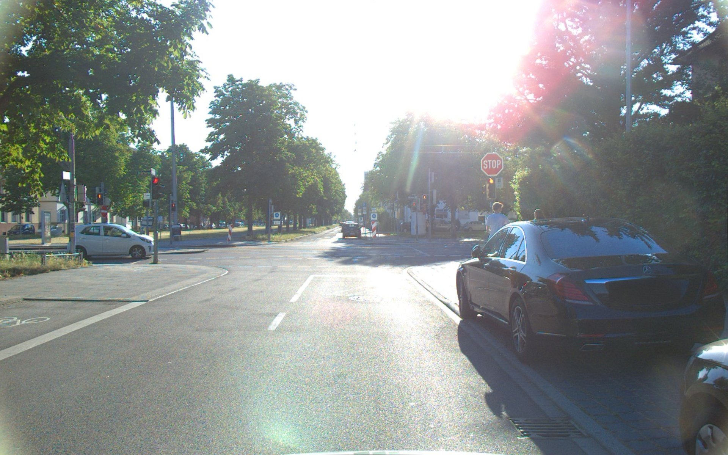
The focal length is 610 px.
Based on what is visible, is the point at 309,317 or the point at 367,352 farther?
the point at 309,317

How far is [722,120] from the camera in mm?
9189

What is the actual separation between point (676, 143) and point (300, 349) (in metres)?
8.22

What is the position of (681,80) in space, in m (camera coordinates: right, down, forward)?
(7.50, -3.28, 14.72)

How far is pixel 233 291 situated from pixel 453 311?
4.85 metres

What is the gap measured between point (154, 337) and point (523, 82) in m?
15.6

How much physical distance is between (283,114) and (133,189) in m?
28.8

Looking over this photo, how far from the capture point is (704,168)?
10.1m

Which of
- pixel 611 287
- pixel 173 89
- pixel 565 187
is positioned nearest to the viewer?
pixel 611 287

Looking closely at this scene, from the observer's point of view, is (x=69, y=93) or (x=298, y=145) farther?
(x=298, y=145)

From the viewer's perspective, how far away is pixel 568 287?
5.98 metres

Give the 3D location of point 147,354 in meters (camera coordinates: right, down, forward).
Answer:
(-2.42, 1.36, 6.66)

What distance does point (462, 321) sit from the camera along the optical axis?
30.5ft

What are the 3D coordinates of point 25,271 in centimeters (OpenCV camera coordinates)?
(-874, 115, 1551)

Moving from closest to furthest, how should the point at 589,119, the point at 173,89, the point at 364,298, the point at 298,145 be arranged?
1. the point at 364,298
2. the point at 173,89
3. the point at 589,119
4. the point at 298,145

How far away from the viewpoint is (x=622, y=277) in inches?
215

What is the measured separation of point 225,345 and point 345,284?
7952mm

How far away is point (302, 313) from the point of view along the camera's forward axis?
9.84 metres

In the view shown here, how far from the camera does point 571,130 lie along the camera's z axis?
20201 millimetres

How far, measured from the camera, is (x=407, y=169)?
167ft

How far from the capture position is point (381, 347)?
289 inches

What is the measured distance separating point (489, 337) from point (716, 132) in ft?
17.1
